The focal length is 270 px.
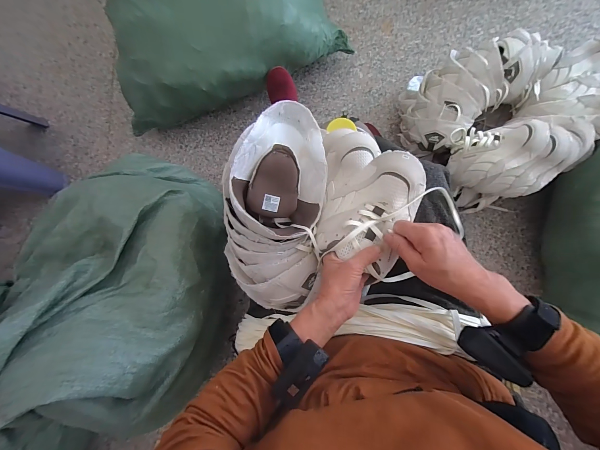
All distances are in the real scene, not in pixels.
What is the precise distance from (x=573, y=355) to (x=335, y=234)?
0.906 feet

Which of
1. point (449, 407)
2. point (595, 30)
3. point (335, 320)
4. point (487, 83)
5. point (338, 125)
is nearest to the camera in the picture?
point (449, 407)

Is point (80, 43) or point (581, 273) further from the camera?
point (80, 43)

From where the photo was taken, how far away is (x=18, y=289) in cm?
51.2

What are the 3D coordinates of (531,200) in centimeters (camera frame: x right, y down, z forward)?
(67.4, -7.0, 77.3)

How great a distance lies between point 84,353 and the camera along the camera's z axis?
15.17 inches

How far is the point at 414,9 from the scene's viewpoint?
2.991ft

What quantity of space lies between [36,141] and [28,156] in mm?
64

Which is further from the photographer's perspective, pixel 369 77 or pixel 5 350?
pixel 369 77

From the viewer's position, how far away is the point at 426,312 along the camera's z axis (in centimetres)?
39.4

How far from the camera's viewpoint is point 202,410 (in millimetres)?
297

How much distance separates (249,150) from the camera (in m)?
0.407

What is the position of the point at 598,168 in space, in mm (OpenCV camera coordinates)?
(663, -125, 591)

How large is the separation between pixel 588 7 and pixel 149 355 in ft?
4.955

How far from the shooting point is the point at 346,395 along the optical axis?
0.310 m

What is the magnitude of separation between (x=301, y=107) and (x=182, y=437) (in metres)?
0.443

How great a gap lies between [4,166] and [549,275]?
164.6 cm

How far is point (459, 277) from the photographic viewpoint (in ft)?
1.008

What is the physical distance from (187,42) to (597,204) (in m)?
1.048

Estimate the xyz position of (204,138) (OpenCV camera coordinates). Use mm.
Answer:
(-347, -314, 966)

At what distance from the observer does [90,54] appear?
1042 mm

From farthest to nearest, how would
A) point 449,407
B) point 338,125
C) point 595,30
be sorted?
point 595,30 → point 338,125 → point 449,407
